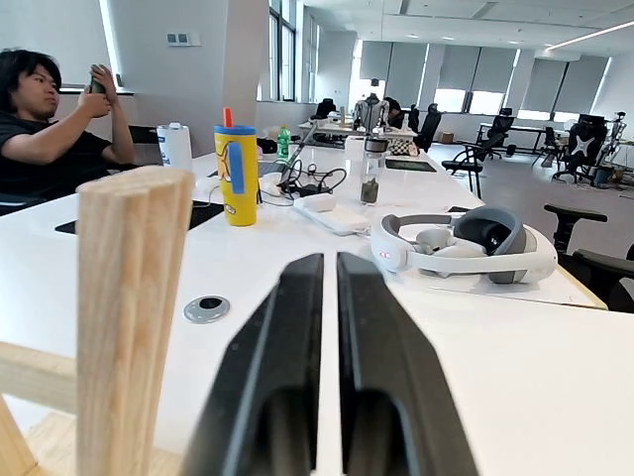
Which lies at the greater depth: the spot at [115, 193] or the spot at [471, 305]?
The spot at [471, 305]

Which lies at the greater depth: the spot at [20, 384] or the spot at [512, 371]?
The spot at [512, 371]

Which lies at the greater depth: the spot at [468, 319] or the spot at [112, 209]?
The spot at [468, 319]

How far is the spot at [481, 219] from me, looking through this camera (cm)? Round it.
58cm

